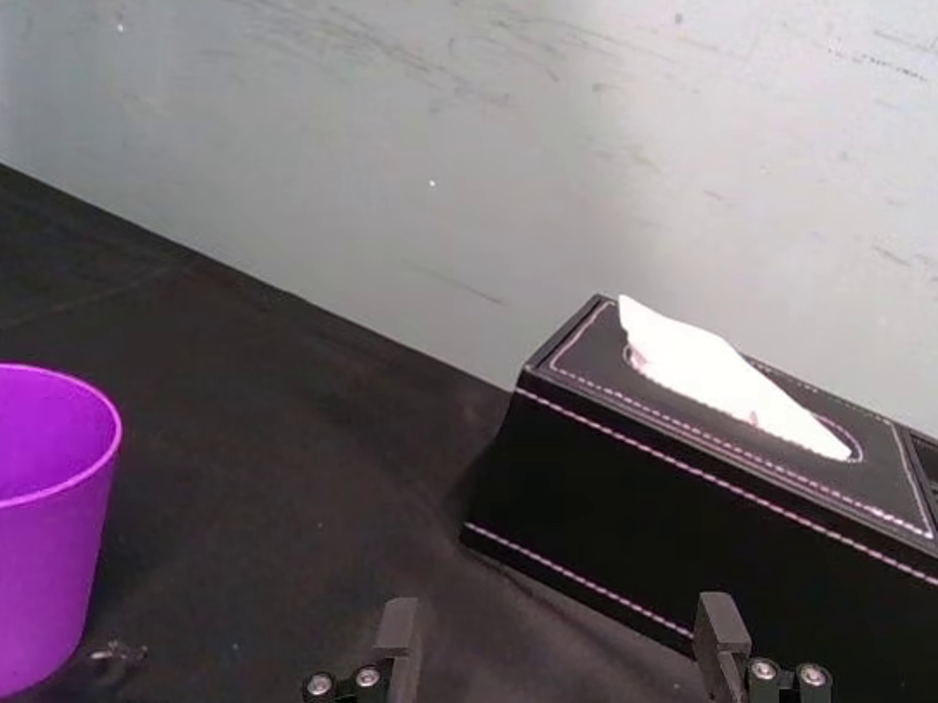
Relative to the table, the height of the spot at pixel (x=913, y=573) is 81 mm.
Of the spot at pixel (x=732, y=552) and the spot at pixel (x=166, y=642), the spot at pixel (x=732, y=552) is higher.
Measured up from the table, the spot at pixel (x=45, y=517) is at 74 mm.
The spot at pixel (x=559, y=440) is 70 mm above the table.
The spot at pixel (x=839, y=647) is 38 mm above the table.
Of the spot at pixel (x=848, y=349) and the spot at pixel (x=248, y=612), the spot at pixel (x=248, y=612) is lower.
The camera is 209 mm above the table.
